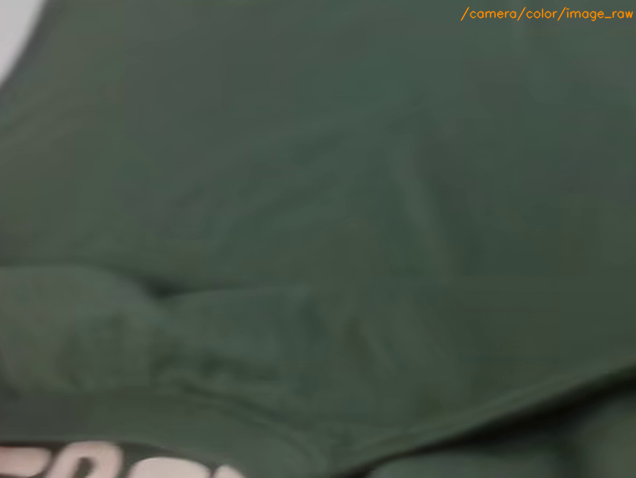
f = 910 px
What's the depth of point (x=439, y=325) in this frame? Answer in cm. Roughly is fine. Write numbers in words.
Thirty-four centimetres
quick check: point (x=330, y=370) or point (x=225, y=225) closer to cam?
Point (x=330, y=370)
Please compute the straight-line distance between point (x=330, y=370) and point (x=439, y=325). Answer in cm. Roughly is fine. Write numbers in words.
Four centimetres
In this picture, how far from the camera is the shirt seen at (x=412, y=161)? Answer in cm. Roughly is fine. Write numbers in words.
Forty centimetres
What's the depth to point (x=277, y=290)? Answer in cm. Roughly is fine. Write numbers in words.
Thirty-eight centimetres
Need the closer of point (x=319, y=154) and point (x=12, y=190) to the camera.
Point (x=319, y=154)
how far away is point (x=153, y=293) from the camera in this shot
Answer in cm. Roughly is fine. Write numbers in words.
Forty-one centimetres
